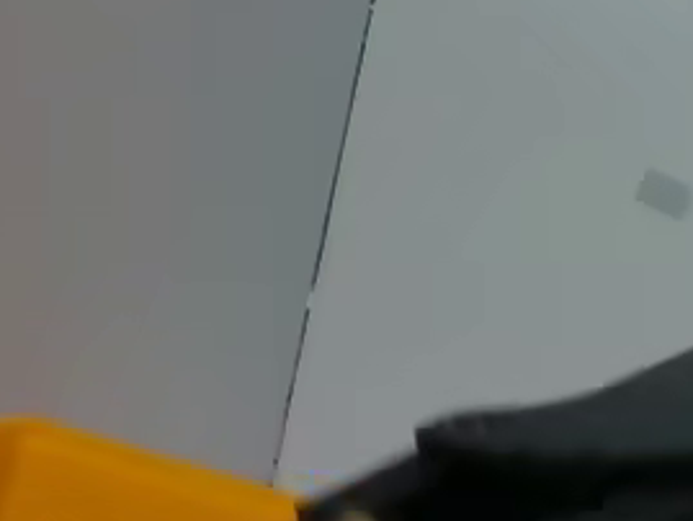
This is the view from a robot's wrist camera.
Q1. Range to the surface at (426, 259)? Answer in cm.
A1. 94

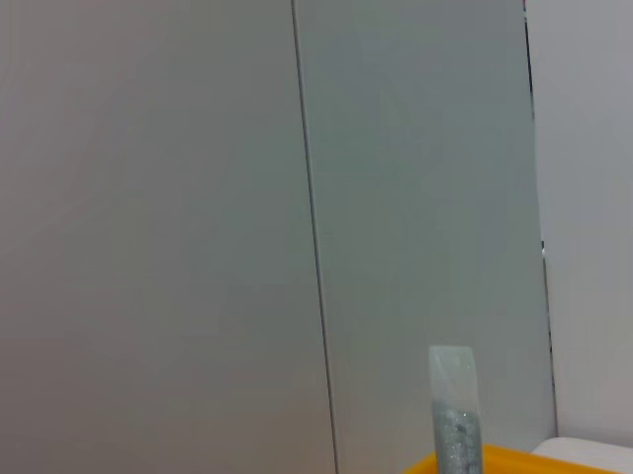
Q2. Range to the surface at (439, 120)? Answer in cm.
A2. 57

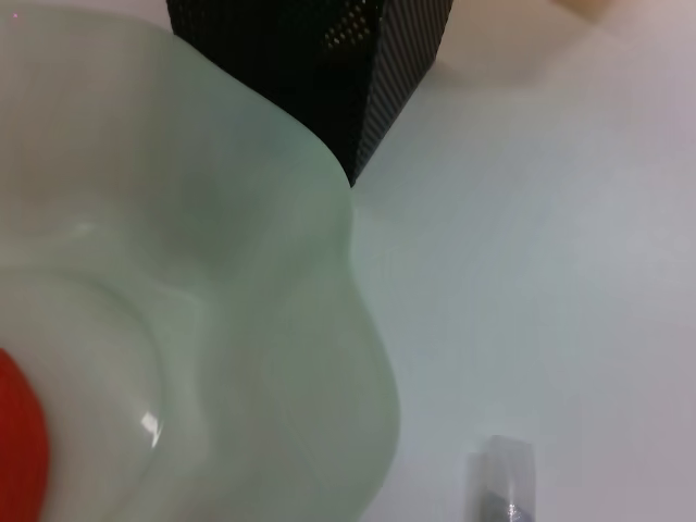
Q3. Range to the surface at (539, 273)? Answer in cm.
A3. 24

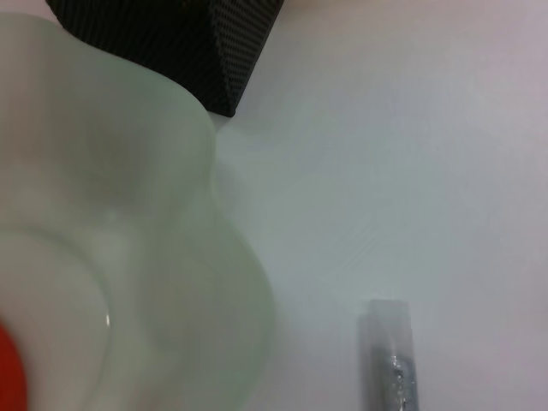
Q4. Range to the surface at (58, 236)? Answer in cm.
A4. 21

